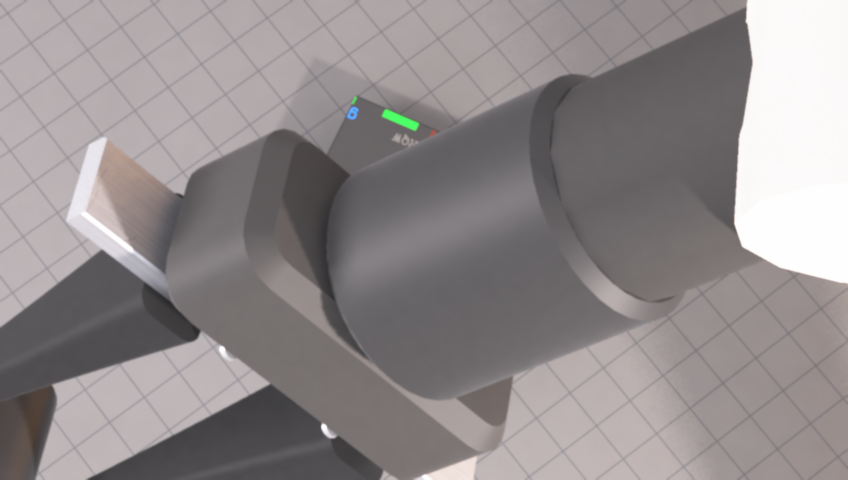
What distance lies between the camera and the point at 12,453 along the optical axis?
0.678m

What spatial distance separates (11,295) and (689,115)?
1.958ft

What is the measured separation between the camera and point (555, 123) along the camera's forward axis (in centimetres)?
54.7

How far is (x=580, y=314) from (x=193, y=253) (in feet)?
0.288

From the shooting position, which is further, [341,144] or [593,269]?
[341,144]

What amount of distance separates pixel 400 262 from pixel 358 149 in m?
0.506

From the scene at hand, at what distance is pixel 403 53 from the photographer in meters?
1.107

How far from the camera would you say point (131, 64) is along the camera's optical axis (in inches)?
43.55

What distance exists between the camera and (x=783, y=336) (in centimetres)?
106.8

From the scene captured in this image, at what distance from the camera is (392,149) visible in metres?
1.065

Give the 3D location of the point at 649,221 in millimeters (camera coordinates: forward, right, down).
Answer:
(531, 45, -4)

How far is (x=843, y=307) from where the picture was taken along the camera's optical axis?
3.516 feet

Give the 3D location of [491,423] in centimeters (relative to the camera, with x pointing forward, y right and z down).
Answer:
(60.5, 1.5, 4.2)

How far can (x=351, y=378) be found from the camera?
0.590 metres

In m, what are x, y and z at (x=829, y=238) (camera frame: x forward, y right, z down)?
(0.513, 0.078, 0.000)

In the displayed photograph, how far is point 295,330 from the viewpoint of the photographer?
579 millimetres

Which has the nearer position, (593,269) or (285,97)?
(593,269)

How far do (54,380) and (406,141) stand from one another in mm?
453

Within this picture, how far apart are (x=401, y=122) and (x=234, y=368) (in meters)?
0.119

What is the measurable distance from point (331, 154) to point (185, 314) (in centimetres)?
48.7
